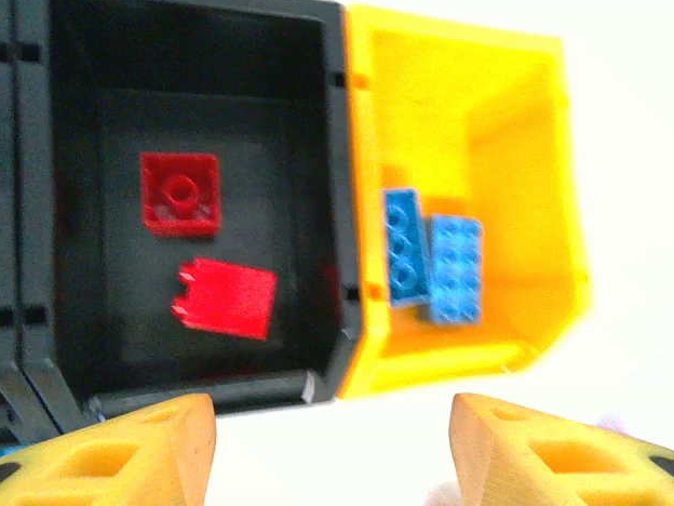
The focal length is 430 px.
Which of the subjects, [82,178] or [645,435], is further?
[645,435]

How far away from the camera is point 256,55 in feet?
0.65

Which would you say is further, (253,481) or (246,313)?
(253,481)

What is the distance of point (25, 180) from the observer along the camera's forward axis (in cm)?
13.7

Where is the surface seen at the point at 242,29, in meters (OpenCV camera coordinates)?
(-0.040, -0.094, 0.178)

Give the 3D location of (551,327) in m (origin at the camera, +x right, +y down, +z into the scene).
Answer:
(0.114, 0.039, 0.226)

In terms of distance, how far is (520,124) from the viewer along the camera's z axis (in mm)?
238

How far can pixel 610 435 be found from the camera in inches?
2.73

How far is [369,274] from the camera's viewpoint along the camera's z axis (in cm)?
17.1

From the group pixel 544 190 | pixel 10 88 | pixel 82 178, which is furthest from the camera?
pixel 544 190

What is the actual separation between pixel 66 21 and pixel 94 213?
0.262ft

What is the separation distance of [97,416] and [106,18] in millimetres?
158

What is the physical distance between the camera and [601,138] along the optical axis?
0.32 m

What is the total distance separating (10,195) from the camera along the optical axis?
0.448ft

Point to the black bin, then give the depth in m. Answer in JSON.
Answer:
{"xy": [259, 125], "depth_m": 0.240}

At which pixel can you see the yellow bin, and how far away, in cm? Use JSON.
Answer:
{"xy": [508, 125], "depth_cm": 24.5}

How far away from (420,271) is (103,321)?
0.550 feet

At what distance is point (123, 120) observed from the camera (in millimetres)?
218

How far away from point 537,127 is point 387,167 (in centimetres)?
8.5
